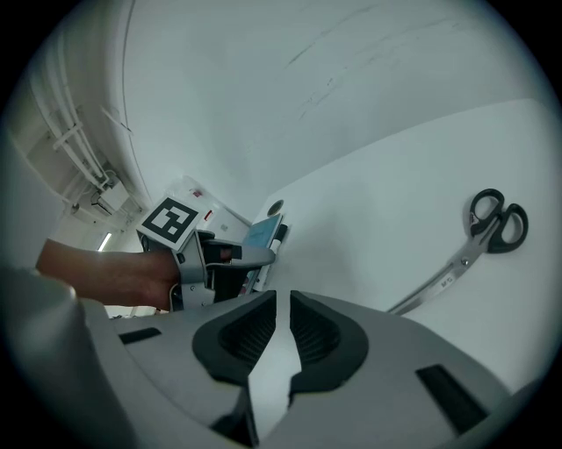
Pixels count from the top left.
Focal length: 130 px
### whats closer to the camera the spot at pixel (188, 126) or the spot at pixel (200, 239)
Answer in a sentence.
The spot at pixel (200, 239) is nearer.

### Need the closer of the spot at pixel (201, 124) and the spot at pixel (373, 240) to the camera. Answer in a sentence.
The nearer one is the spot at pixel (373, 240).

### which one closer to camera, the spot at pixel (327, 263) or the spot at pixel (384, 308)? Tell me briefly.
Closer: the spot at pixel (384, 308)

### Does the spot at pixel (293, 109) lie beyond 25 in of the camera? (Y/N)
N

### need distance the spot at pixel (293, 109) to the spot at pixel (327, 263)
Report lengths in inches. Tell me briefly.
About 20.7 in.

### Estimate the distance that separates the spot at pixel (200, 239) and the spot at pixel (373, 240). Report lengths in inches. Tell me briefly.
Just about 8.3 in.

